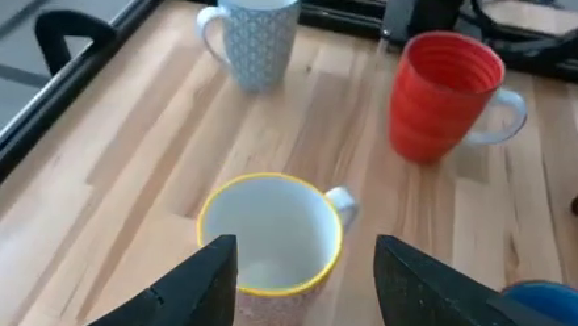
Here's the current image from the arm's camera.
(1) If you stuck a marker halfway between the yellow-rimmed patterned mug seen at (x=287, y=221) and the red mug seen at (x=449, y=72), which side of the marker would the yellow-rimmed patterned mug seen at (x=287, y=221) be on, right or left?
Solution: left
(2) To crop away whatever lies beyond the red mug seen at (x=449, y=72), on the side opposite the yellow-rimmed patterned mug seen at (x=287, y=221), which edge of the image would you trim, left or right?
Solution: right
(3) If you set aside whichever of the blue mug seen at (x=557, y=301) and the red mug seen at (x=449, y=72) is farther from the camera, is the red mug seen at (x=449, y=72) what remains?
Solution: no
